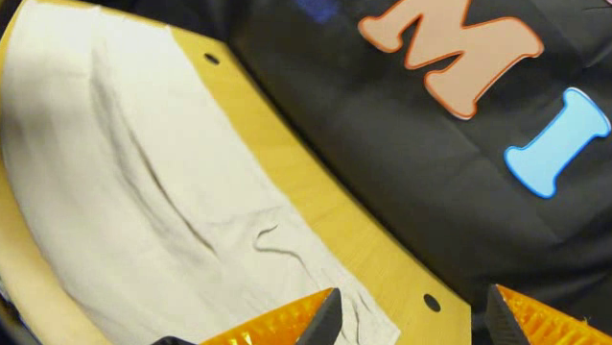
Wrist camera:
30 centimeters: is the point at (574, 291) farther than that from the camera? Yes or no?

yes

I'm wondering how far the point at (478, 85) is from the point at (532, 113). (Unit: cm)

about 14.6 centimeters

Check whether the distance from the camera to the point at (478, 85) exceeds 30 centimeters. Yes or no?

yes

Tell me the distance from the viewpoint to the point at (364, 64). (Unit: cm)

about 66.7 centimeters

